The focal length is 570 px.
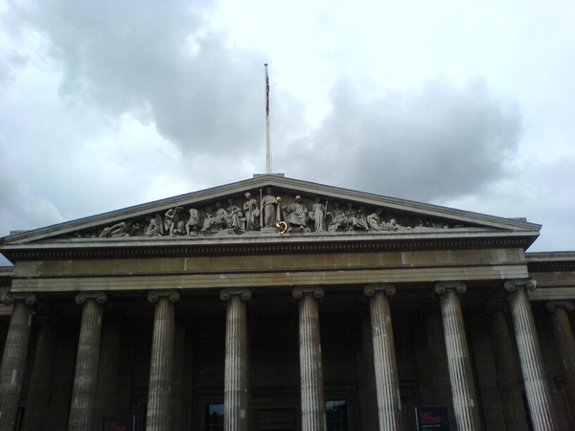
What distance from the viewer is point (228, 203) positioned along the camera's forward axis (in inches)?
1057

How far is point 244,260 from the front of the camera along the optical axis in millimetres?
25891

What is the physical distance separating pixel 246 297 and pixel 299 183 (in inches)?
231

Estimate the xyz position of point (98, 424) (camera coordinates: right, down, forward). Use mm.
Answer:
(-8269, 9148, 24906)

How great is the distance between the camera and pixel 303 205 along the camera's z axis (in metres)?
26.8

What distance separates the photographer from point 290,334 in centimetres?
3106

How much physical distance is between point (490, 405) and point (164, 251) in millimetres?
17471

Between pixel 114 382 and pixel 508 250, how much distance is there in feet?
63.2

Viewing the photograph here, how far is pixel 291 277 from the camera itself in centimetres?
2566

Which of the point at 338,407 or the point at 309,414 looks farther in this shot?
the point at 338,407

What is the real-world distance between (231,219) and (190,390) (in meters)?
9.74

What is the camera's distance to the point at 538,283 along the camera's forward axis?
28766mm

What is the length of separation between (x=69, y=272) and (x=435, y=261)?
1659 centimetres

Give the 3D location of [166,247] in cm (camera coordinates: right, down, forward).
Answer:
(-546, 145, 2569)

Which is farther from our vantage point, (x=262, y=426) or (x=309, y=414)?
(x=262, y=426)

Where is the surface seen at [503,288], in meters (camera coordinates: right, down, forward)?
(9.81, 3.33, 25.88)

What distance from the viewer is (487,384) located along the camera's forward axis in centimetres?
2867

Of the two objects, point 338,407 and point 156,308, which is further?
point 338,407

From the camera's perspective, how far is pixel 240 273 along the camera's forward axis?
25.7 metres

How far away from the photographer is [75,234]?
26.1 m

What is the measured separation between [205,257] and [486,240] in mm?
12818
